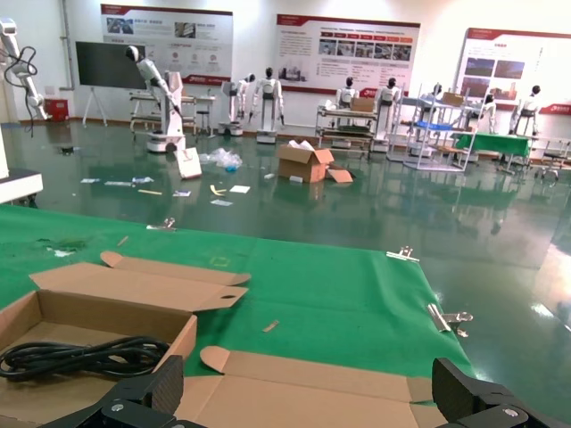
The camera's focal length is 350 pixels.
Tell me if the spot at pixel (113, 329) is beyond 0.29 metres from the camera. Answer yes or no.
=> Yes
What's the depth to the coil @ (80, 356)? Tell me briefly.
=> Estimated at 0.41 metres.
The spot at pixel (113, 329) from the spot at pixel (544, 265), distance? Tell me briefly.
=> About 3.26 metres apart.
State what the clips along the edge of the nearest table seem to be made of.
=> The clips seem to be made of shiny, silvery metal.
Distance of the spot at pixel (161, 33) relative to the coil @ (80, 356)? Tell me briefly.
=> Looks like 7.49 metres.
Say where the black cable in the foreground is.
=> The black cable is inside the open box at the lower left.
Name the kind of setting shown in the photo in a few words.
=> A robotics lab or workshop
